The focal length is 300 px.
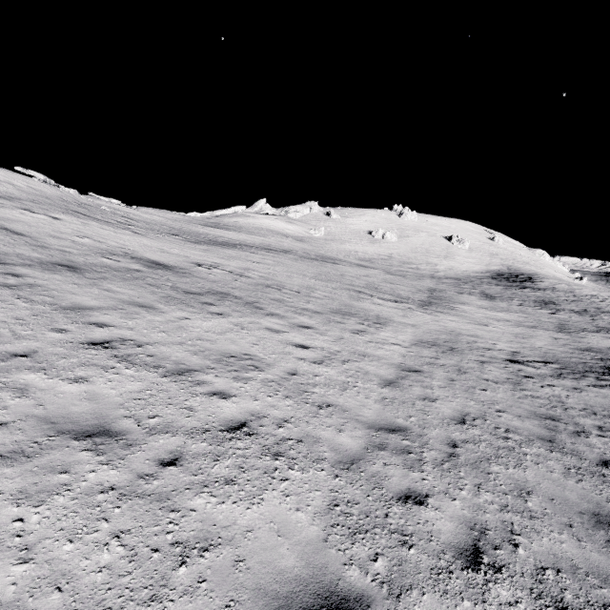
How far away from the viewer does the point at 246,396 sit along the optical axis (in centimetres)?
684

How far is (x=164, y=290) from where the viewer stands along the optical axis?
11.9 m

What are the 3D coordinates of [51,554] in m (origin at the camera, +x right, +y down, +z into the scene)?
(-2.65, 2.61, 3.19)

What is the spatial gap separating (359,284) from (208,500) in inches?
895

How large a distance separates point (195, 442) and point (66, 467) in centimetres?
174

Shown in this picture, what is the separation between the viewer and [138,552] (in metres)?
3.41

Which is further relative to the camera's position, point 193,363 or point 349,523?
point 193,363

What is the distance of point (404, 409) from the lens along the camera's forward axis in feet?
26.2

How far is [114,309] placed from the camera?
9227 millimetres

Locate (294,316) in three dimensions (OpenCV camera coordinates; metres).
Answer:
(-0.43, 0.51, 13.07)

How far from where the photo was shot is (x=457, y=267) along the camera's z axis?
236 ft

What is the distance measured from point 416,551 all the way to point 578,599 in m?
2.07

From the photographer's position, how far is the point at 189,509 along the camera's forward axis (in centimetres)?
402

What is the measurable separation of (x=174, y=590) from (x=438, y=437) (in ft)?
19.4

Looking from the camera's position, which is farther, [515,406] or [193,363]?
[515,406]

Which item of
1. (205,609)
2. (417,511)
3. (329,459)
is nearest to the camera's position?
(205,609)

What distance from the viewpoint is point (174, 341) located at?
8.35 metres

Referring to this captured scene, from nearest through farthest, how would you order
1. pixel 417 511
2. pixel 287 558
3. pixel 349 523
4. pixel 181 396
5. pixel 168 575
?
pixel 168 575 → pixel 287 558 → pixel 349 523 → pixel 417 511 → pixel 181 396

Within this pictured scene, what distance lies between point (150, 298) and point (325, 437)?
7.96 metres

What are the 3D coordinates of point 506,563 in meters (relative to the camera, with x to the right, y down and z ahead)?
(2.81, 3.61, 4.25)

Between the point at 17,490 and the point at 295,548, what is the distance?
138 inches

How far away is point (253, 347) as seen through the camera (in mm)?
9289

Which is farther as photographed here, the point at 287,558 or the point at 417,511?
the point at 417,511
